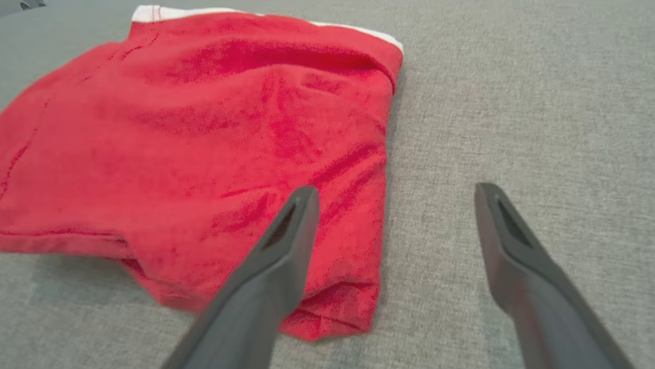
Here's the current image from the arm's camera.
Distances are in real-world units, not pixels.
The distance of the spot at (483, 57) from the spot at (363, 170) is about 124 millimeters.
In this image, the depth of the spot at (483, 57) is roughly 217 millimeters.
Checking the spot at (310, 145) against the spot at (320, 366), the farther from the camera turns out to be the spot at (310, 145).
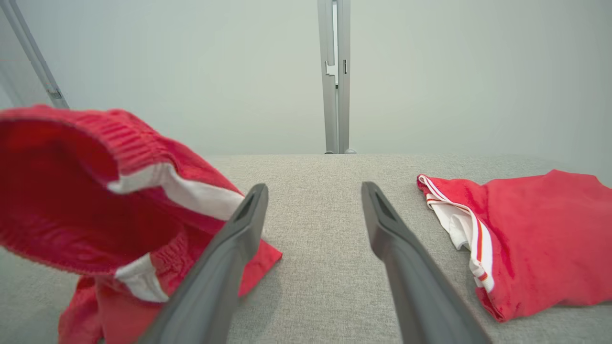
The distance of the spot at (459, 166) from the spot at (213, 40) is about 676 millimeters.
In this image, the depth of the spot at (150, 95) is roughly 772 millimeters.
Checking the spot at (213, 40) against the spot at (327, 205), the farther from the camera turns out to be the spot at (213, 40).
